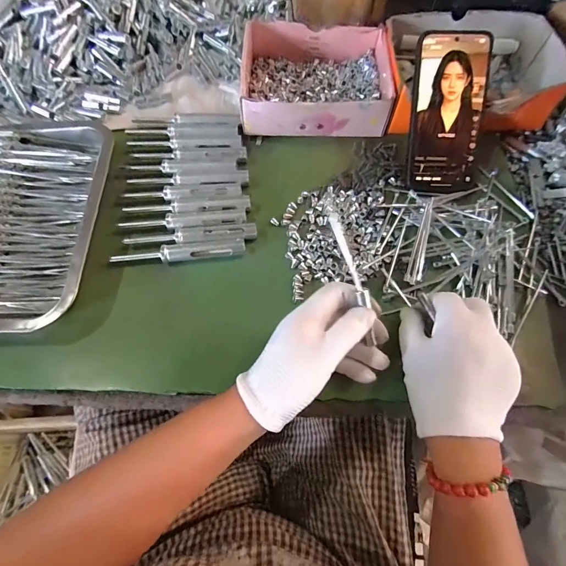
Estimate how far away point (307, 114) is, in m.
0.397
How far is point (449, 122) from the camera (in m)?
0.366
